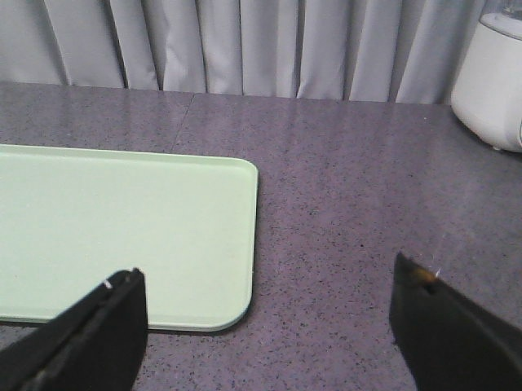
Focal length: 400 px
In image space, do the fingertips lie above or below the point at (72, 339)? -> Above.
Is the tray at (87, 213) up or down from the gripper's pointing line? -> Down.
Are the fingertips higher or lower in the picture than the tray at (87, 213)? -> Lower.
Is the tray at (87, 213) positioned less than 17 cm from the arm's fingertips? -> No.
